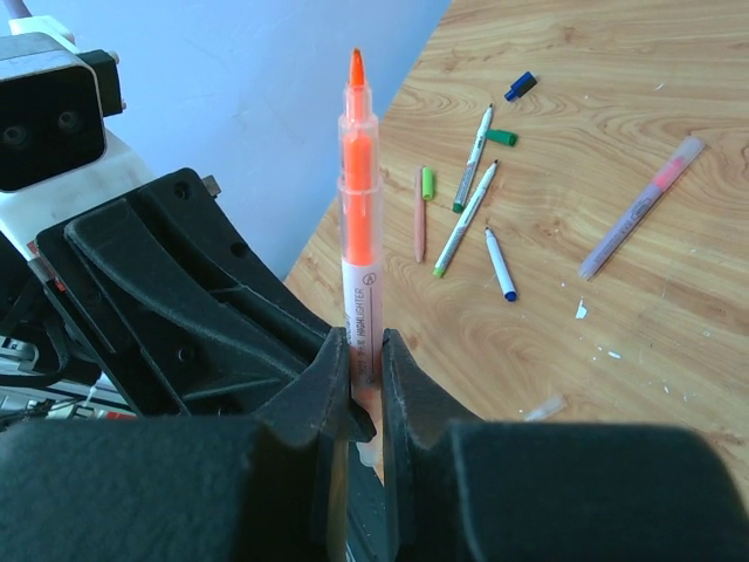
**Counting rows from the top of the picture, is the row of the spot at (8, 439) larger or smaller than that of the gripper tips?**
larger

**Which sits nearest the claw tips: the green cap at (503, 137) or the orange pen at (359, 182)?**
the orange pen

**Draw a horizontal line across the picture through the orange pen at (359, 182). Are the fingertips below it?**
yes

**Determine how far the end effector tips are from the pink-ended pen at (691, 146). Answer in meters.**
0.298 m

